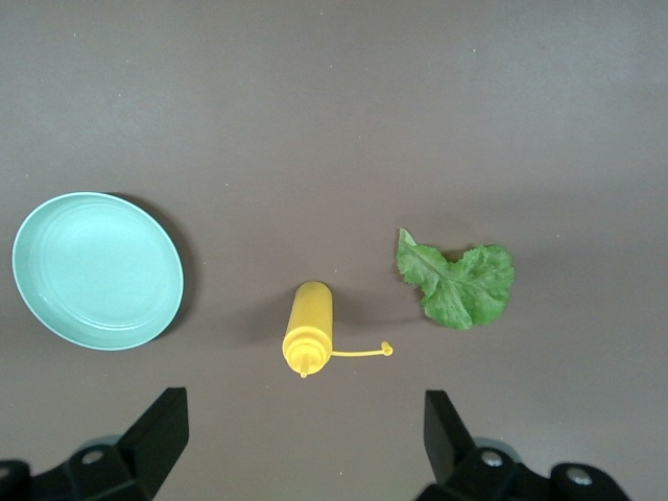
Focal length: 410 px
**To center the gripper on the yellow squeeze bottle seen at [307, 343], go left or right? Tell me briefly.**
Going by the photo, left.

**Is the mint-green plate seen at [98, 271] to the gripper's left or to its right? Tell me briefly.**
Left, that's it.

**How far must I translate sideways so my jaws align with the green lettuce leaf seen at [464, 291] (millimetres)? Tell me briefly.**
Something like 175 mm right.

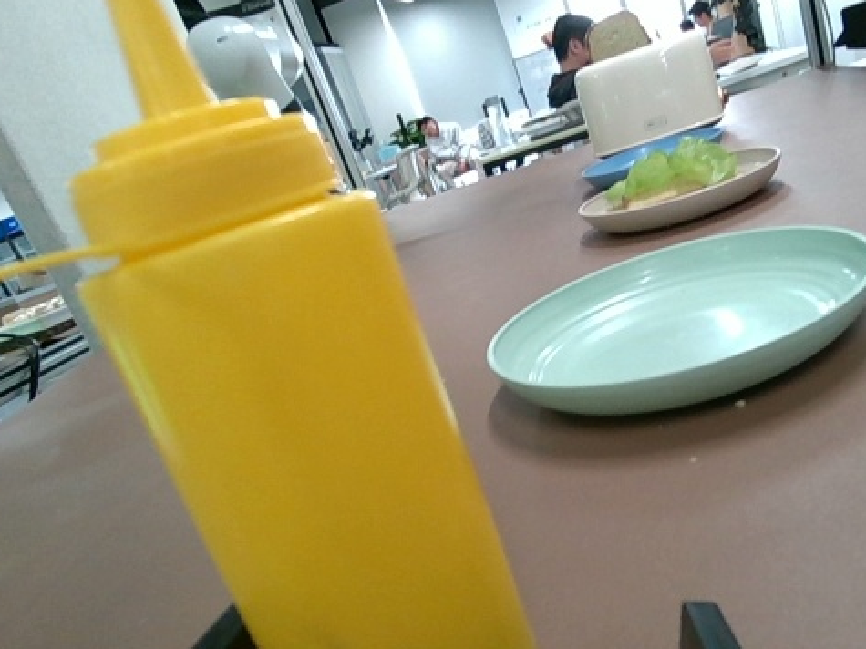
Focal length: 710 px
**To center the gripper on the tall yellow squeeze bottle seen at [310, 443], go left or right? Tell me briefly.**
Going by the photo, left.

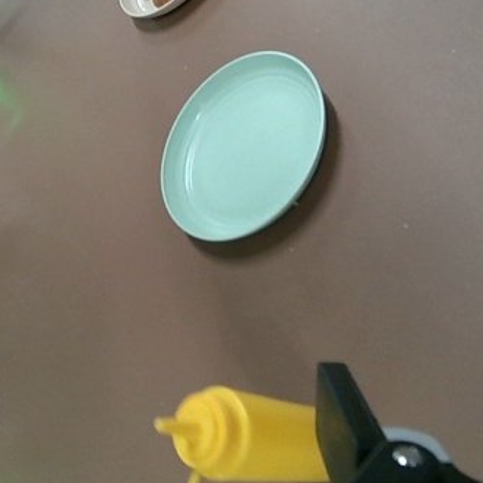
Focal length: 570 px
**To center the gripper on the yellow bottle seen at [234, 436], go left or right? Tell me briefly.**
Going by the photo, right.

